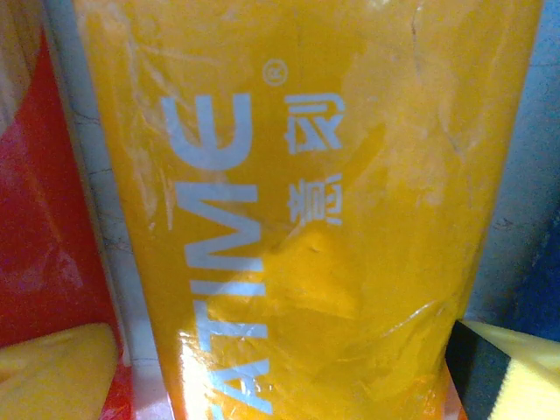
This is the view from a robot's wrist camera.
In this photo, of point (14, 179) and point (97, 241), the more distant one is point (97, 241).
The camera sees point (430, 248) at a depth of seventy-four millimetres.
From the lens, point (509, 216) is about ninety-one millimetres away.
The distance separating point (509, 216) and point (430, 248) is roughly thirty-four millimetres.
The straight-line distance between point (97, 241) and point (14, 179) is twenty-seven millimetres.
